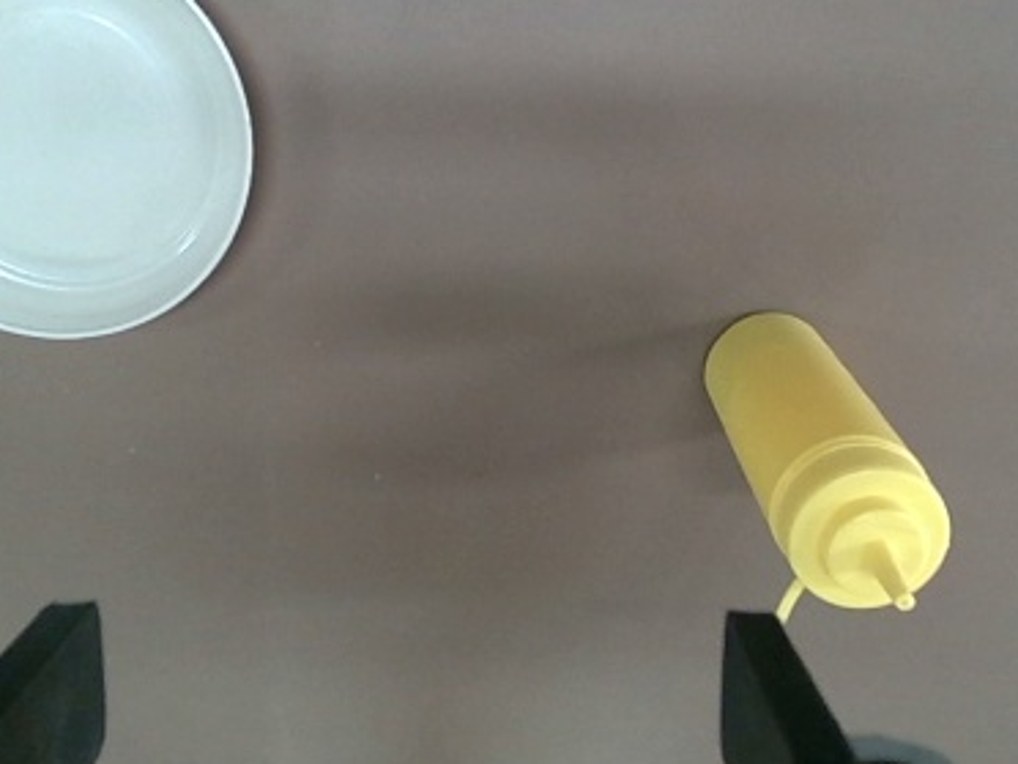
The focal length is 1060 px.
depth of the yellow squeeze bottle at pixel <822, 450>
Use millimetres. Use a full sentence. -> The yellow squeeze bottle at pixel <822, 450> has a depth from the camera of 409 mm.
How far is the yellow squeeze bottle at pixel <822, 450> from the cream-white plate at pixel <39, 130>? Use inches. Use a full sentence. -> The real-world distance between the yellow squeeze bottle at pixel <822, 450> and the cream-white plate at pixel <39, 130> is approximately 15.1 in.
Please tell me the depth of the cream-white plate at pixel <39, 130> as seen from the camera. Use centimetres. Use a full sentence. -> The distance from the camera to the cream-white plate at pixel <39, 130> is 50.8 cm.
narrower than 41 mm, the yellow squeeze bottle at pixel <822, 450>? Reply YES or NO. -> NO.
